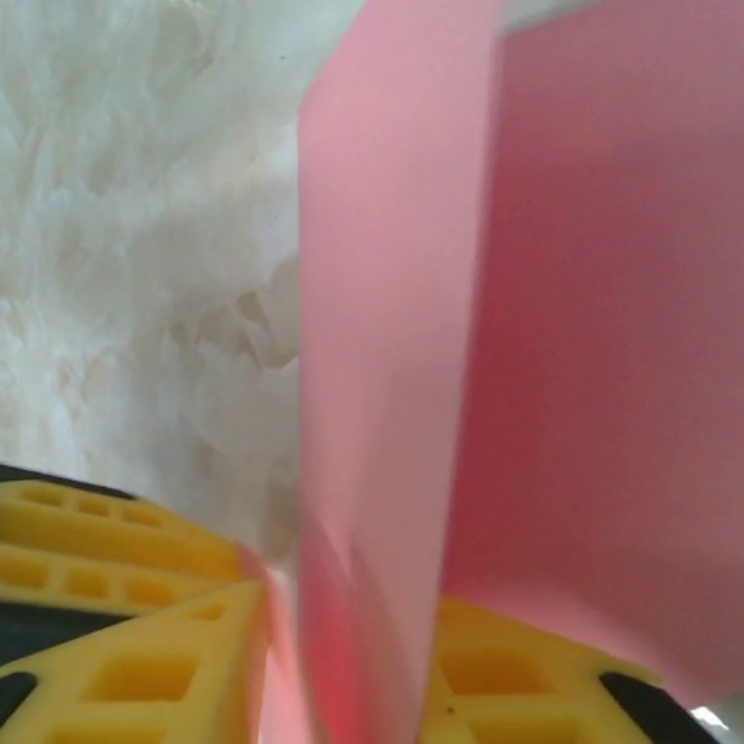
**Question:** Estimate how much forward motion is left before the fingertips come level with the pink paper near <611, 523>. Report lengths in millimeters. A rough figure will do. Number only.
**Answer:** 7

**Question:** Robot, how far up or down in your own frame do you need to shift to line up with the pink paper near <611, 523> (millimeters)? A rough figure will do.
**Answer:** up 11

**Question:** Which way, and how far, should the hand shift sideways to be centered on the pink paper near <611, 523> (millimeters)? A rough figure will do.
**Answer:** right 45

